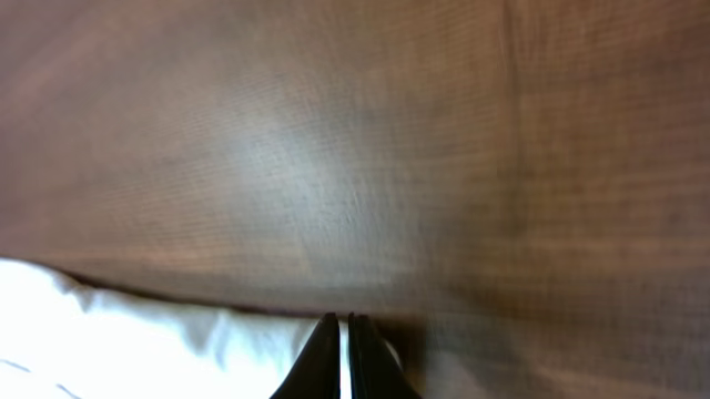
Do you need to move left to be aligned with the white fabric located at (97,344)? True or false? Answer: true
How far ahead of the fingertips is the white fabric, measured along the gripper's pointing direction (inches)? Don't use digits. Answer: three inches
